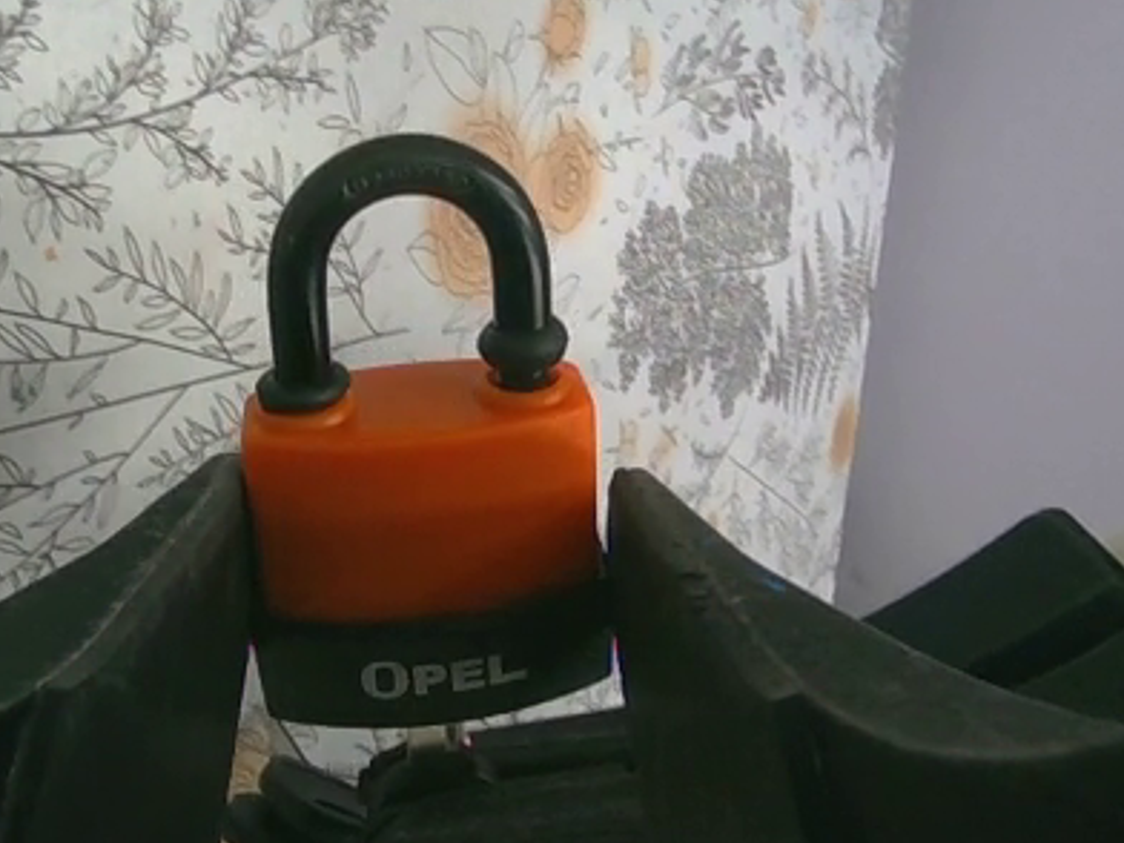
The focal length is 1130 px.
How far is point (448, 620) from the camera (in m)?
0.134
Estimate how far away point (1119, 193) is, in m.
0.533
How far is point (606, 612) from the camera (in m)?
0.138
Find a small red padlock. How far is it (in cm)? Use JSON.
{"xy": [417, 491], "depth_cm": 12.9}
